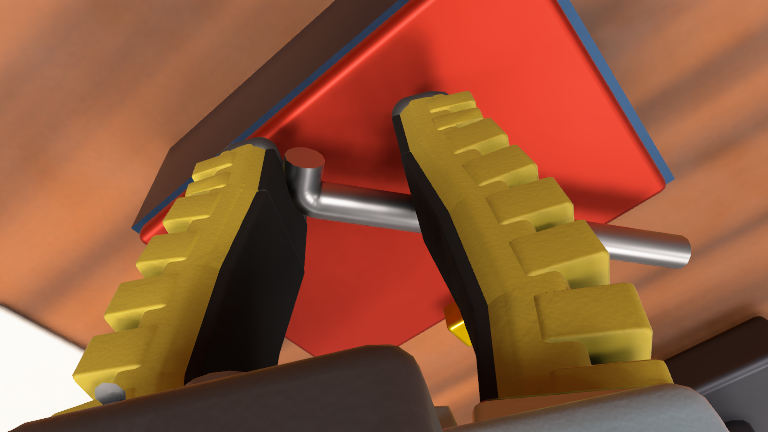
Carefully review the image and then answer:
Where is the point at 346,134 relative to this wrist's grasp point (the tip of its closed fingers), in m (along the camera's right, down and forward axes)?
(-0.001, -0.012, 0.010)

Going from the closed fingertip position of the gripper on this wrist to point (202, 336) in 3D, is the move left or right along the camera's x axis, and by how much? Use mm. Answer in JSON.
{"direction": "left", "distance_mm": 20}

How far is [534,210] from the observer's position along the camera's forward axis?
0.090 meters

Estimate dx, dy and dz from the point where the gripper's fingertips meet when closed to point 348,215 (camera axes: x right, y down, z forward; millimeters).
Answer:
(0, 10, 2)

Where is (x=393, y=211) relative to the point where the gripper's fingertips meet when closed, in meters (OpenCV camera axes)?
(0.012, 0.009, 0.003)

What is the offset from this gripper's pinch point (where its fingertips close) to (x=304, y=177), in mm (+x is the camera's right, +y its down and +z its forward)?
(-10, 1, -6)

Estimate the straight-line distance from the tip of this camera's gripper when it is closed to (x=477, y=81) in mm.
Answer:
42

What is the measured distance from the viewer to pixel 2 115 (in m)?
0.202

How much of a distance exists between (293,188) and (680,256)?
112 millimetres

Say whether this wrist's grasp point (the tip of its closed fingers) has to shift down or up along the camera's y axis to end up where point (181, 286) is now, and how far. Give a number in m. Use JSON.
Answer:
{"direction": "down", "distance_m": 0.023}

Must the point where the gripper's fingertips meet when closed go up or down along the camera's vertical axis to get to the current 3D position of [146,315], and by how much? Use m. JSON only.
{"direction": "down", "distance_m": 0.027}

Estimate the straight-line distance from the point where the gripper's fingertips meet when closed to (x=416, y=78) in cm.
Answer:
3.1

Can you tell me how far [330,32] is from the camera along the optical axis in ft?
0.536

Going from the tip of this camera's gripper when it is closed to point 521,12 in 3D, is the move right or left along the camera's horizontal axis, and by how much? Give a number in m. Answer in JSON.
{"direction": "right", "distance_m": 0.043}

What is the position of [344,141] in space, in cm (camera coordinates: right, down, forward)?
(-1.1, -2.0, 15.3)

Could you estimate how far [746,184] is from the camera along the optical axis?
24.4cm

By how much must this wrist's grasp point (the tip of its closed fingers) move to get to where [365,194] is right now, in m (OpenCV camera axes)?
(0.004, 0.005, 0.003)

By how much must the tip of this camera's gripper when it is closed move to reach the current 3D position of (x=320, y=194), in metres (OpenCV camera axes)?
(-0.007, 0.005, 0.000)
